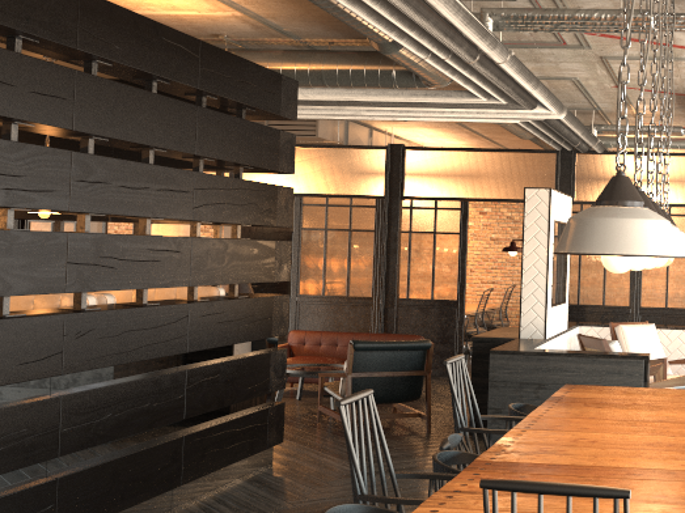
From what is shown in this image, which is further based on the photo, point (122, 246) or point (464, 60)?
point (464, 60)

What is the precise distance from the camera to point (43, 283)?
548 cm

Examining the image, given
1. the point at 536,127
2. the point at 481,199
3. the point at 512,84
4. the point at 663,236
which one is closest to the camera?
the point at 663,236

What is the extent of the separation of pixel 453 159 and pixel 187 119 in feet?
20.3

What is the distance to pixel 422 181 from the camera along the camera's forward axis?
41.4ft

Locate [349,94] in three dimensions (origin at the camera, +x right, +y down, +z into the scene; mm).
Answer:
(70, -1258, 8706)

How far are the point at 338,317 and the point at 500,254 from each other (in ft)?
13.2

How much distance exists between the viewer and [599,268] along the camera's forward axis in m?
13.0

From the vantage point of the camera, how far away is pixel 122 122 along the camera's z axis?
19.8 feet

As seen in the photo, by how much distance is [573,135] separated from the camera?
35.1 feet

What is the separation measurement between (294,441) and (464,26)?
4.45 m

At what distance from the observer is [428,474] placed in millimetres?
4157

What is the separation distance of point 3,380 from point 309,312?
29.5 ft

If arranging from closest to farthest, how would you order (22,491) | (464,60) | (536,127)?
(22,491) → (464,60) → (536,127)

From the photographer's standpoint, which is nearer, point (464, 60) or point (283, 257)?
point (464, 60)

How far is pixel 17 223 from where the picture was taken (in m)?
9.73

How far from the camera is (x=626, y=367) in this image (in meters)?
7.75

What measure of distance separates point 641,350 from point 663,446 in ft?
20.0

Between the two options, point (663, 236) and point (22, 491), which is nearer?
point (663, 236)

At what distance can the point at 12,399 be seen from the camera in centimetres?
541

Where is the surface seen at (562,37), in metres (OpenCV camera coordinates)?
(1.52, -1.54, 7.51)

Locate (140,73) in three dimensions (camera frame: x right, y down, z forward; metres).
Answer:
(-1.04, -0.99, 6.32)

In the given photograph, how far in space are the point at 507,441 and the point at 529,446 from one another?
0.15 meters
